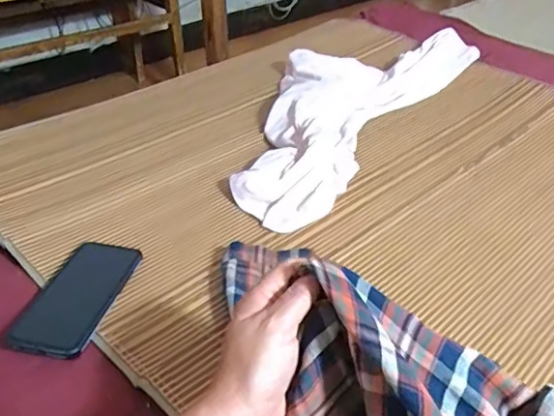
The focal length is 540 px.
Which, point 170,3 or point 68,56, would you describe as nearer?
point 170,3

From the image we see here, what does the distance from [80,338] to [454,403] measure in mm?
351

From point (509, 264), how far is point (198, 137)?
0.49 m

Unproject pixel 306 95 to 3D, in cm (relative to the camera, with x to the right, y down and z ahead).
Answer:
(4.8, -18.7, 89.6)

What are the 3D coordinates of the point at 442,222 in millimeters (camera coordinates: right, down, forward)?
(219, 20, 715)

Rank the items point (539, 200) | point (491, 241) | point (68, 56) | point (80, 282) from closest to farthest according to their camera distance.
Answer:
point (80, 282) < point (491, 241) < point (539, 200) < point (68, 56)

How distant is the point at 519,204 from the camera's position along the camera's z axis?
2.485 feet

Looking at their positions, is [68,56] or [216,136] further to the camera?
[68,56]

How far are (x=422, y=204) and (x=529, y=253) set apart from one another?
0.482 feet

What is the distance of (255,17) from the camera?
231.1 cm

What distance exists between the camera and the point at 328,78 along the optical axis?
991mm

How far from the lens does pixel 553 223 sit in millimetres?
726

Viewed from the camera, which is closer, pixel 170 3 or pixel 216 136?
pixel 216 136

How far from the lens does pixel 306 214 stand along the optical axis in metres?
0.70

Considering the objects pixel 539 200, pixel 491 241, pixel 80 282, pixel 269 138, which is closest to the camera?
pixel 80 282

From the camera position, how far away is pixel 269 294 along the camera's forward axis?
15.18 inches

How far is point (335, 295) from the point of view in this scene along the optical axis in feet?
1.20

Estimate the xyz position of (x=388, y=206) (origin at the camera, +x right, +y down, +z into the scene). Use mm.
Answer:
(151, -2, 732)

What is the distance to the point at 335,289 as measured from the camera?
0.37m

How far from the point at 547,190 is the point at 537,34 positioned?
0.99 m

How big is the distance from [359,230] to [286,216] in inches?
3.72

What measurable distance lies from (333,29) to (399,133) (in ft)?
1.30

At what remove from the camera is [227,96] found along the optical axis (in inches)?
38.66
